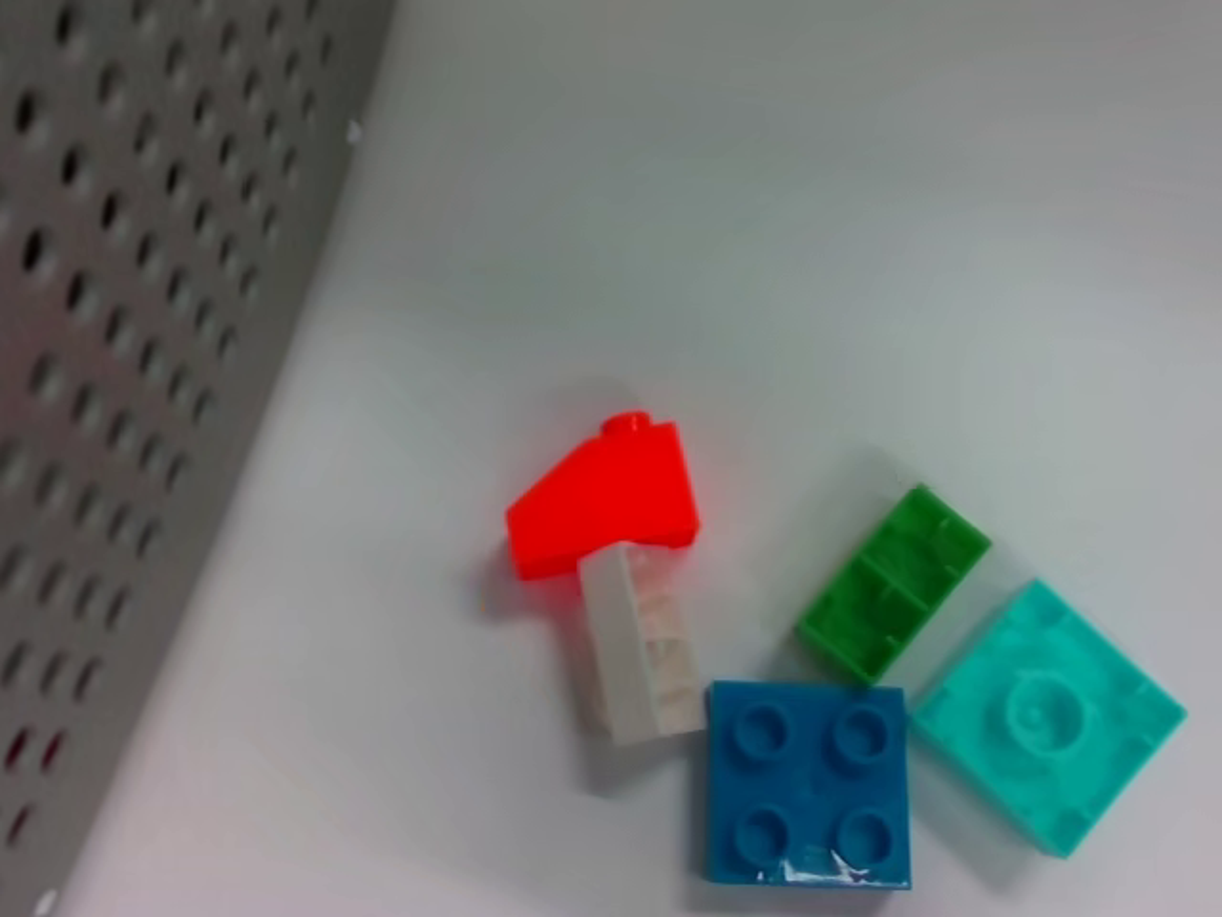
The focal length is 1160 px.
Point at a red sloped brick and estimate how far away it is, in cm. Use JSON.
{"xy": [604, 501], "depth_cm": 19.1}
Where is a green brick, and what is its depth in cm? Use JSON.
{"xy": [890, 581], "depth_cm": 18.9}
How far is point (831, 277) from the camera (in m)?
0.21
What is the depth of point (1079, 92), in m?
0.22
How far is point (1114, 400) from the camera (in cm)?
20.9
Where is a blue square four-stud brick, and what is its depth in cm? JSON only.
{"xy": [810, 784], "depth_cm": 18.4}
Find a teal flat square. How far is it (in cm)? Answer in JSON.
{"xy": [1043, 713], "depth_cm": 18.6}
